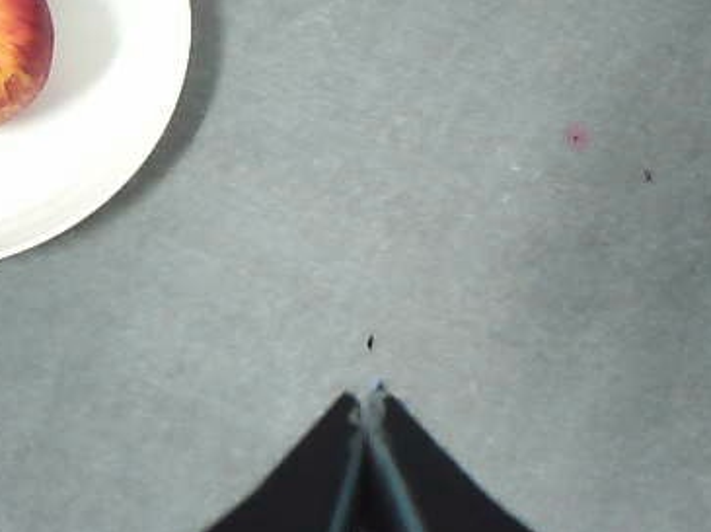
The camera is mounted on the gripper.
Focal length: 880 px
The surface at x=187, y=108 has a depth from the camera of 37.6 centimeters.
In camera coordinates, the worktop seen at x=556, y=285 has a depth of 38.3 centimeters.
The worktop seen at x=556, y=285 lies at a distance from the yellow plate seen at x=90, y=110 of about 21.2 centimeters.
